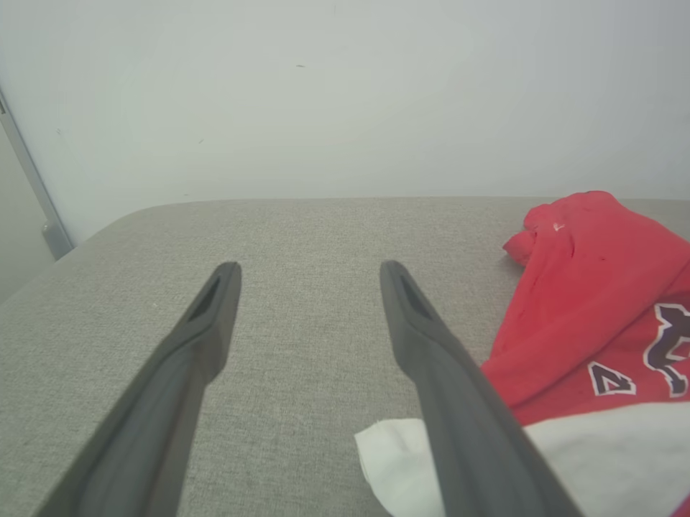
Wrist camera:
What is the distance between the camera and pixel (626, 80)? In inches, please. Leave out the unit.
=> 22.0
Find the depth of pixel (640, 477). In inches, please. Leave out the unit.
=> 5.5
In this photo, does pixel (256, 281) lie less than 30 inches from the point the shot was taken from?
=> yes
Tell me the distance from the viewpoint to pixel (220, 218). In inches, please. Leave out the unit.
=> 17.8
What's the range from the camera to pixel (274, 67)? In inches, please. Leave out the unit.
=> 22.9
